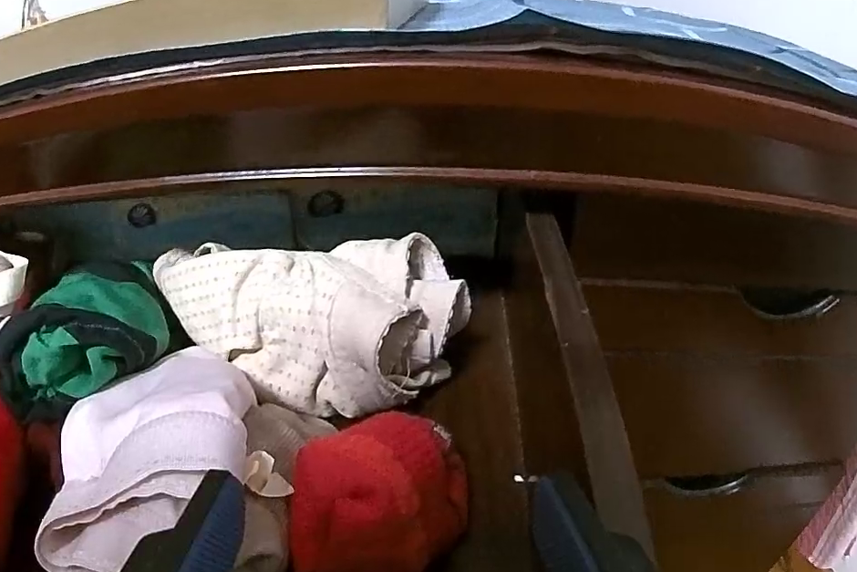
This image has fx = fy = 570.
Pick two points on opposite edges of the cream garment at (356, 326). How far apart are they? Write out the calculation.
True span ≈ 10.9 cm
Endpoints: (191, 334), (466, 321)
Span in pixels = √((466 - 191)² + (334 - 321)²) = 275 px
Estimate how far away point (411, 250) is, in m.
0.211
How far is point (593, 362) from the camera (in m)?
0.142
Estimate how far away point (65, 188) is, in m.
0.194
